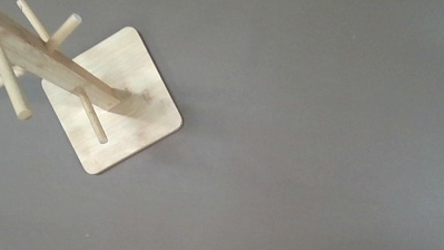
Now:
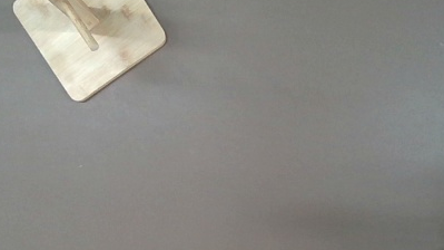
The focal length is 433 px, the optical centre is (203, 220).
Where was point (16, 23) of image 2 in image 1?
[42, 96]
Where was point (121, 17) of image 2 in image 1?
[142, 100]
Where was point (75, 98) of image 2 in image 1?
[88, 171]
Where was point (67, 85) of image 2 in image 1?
[83, 158]
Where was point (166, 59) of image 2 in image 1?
[180, 143]
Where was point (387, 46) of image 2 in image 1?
[402, 151]
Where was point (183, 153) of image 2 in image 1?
[187, 234]
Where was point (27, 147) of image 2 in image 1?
[38, 212]
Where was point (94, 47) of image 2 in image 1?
[104, 139]
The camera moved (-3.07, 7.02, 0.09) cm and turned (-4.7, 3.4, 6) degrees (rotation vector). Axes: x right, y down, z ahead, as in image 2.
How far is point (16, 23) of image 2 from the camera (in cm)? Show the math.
Same point in image 1: (42, 96)
Lens distortion: small
Without the rotation = (42, 96) rotated by (4.7, -3.4, -6) degrees = (-7, 73)
Shift in y = 73 - 23 = 50 px
Pixels from centre = 73 - 220 = -147 px
Depth = (focal length * move down - pixels from centre * move ahead) / shift = (433 * 7.02 - (-147) * 0.09) / 50 = (3039.66 - (-13.23)) / 50 = 3052.89 / 50 = 61.1 cm
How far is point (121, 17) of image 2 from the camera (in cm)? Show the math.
Same point in image 1: (142, 100)
Lens distortion: small
Without the rotation = (142, 100) rotated by (4.7, -3.4, -6) degrees = (99, 68)
Shift in y = 68 - 17 = 51 px
Pixels from centre = 68 - 220 = -152 px
Depth = (focal length * move down - pixels from centre * move ahead) / shift = (433 * 7.02 - (-152) * 0.09) / 51 = (3039.66 - (-13.68)) / 51 = 3053.34 / 51 = 59.9 cm
